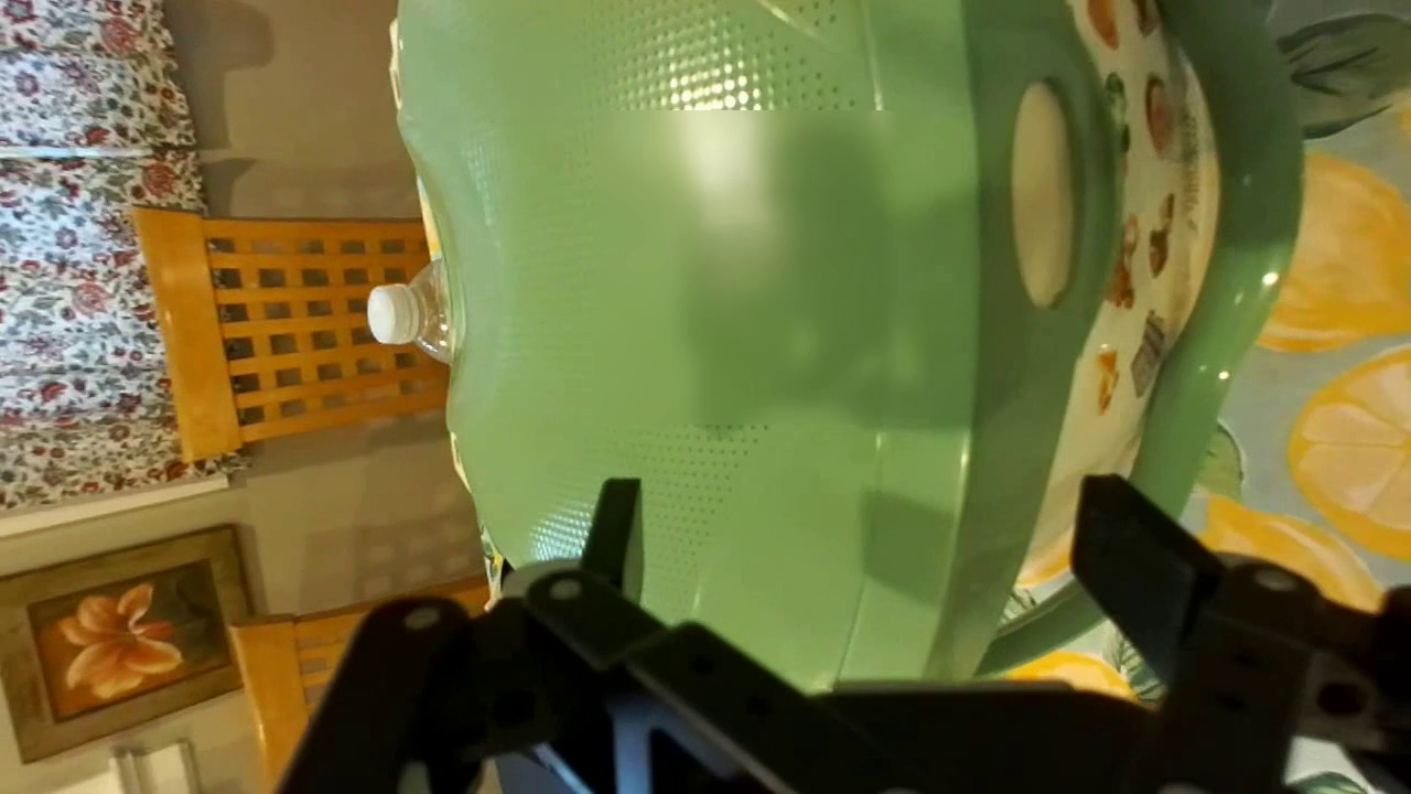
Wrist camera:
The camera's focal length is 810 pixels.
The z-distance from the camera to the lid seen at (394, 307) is thirty-nine centimetres.
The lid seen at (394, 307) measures three centimetres across.
